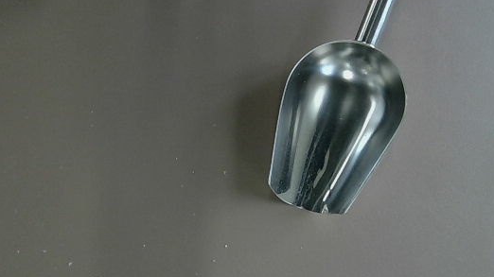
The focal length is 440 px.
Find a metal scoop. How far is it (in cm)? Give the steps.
Location: (338, 137)
Edges: (309, 52), (402, 83)
Size in the image = sqrt((402 - 309)**2 + (83 - 52)**2) = 98 px
Physical size ~ 7.8 cm
Depth = focal length * physical size / size in the image = 440 * 7.8 / 98 = 35.0 cm
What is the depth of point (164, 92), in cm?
38.3
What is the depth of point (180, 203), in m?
0.381
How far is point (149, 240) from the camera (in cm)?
37.9
